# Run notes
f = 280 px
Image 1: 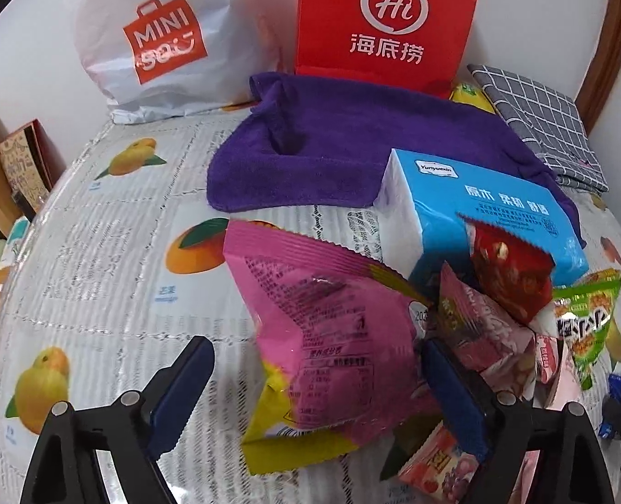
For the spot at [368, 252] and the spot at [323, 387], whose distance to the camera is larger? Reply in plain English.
That would be the spot at [368, 252].
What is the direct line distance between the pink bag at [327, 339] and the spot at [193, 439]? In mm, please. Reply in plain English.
Estimated: 91 mm.
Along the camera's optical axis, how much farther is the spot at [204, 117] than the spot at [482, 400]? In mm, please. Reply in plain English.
Something like 232 mm.
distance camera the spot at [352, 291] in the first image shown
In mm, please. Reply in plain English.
Somewhere near 96 mm.
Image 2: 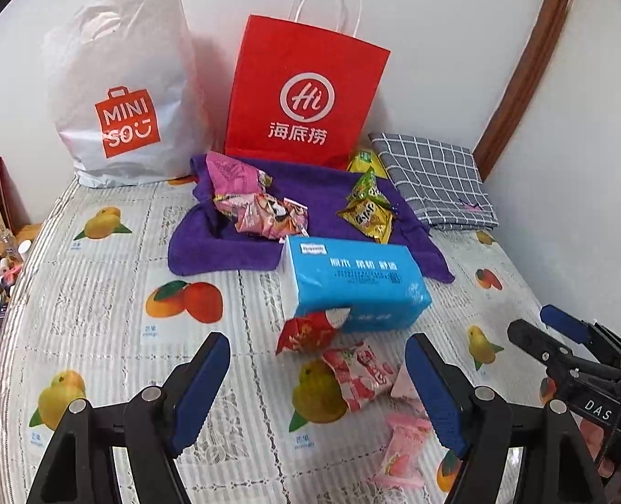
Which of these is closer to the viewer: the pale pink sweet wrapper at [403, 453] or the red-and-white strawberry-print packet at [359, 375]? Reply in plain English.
The pale pink sweet wrapper is nearer.
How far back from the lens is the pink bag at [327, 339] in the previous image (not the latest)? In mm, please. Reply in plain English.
The depth is 93 mm.
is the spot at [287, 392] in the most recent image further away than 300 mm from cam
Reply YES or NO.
NO.
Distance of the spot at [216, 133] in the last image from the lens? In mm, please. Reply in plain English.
483 mm, roughly.
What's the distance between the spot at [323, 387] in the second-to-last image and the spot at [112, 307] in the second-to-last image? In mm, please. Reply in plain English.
Estimated: 145 mm.
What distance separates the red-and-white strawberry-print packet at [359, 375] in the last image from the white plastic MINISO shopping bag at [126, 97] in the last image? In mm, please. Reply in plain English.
About 430 mm.
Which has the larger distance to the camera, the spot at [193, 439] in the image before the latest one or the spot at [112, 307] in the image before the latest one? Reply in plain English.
The spot at [112, 307] in the image before the latest one is further.
